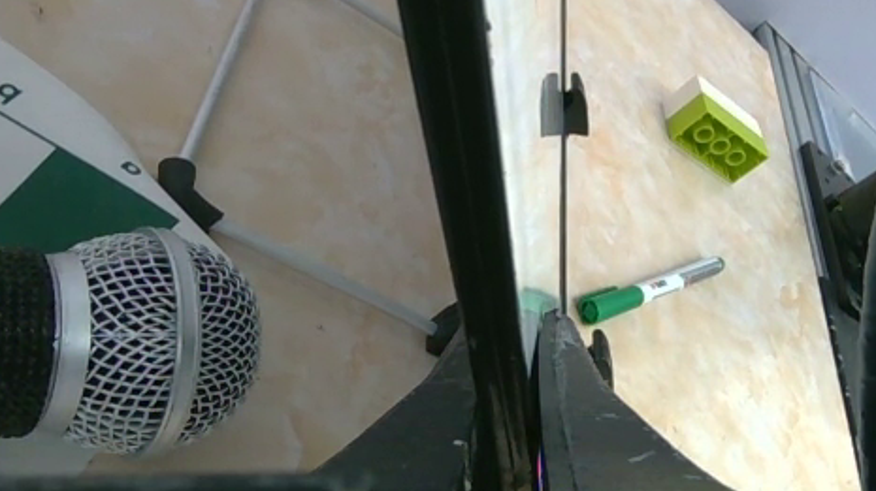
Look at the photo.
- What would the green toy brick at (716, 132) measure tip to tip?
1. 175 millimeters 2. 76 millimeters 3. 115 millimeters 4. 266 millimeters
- 2
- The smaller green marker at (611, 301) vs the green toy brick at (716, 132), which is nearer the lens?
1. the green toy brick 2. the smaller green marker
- 2
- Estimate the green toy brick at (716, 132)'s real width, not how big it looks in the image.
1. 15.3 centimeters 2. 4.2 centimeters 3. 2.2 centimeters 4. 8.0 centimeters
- 2
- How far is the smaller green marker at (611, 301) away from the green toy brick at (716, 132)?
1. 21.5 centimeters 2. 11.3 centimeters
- 1
